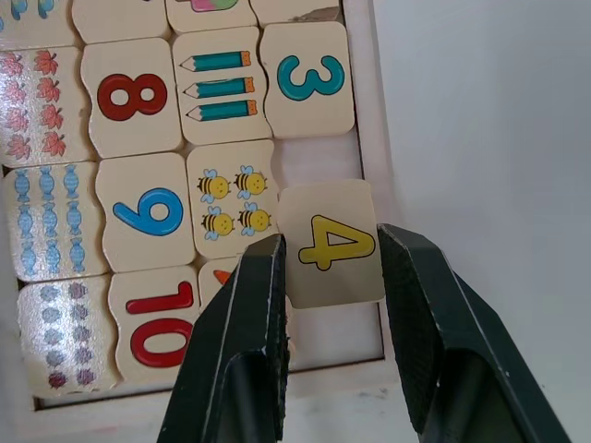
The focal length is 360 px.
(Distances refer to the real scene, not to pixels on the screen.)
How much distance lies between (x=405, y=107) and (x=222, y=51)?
61 mm

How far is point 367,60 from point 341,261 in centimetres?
6.6

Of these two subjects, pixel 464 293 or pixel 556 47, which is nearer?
pixel 464 293

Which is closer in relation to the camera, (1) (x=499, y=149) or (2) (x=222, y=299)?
(2) (x=222, y=299)

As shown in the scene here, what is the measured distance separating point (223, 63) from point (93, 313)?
89 mm

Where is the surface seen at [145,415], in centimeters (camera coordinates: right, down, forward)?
(-4.9, 6.6, 11.7)

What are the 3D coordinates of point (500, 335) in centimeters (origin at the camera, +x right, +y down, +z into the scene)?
(3.6, 2.0, 6.1)

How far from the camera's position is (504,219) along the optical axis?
0.119 meters

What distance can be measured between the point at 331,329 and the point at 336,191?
0.047m

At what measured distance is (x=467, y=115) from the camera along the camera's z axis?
0.386 feet

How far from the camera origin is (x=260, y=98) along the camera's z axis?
4.44 inches

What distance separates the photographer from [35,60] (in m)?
0.109

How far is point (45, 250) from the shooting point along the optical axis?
11.1cm

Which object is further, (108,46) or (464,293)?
(108,46)

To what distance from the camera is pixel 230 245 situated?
11.4cm

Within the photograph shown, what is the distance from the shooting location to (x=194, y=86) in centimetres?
11.1

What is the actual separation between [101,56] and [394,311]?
0.374ft

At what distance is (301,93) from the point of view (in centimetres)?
11.3

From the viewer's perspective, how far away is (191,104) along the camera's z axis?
4.39 inches

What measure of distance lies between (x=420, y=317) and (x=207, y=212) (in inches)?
2.80

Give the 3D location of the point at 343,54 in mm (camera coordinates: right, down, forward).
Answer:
(16, -52, 113)
